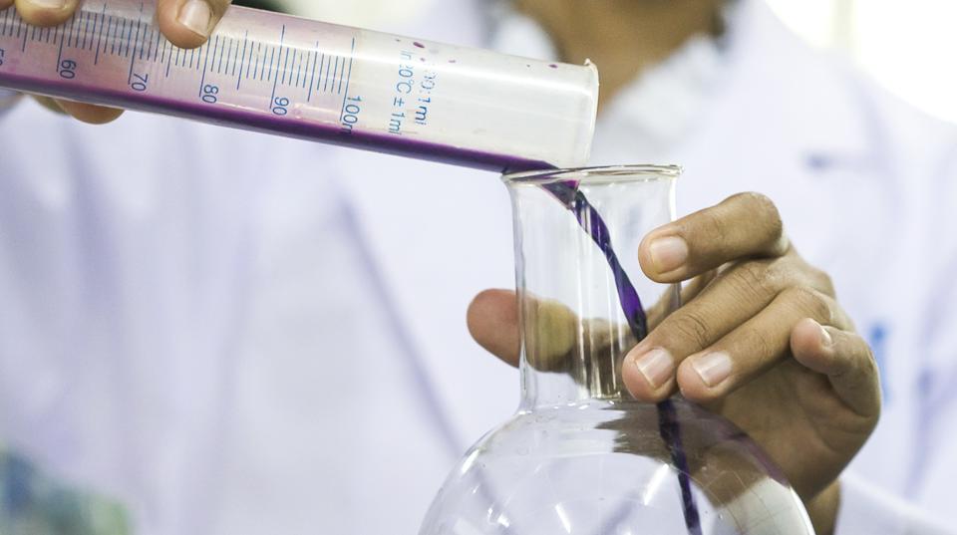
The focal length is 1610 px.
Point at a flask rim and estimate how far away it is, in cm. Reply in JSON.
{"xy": [597, 175], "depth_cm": 44.3}
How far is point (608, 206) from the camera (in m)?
0.45
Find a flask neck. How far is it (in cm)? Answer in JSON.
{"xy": [584, 284], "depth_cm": 45.3}
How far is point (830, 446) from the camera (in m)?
0.58
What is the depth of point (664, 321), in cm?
47.2
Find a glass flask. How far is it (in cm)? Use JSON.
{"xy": [589, 400], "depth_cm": 45.9}
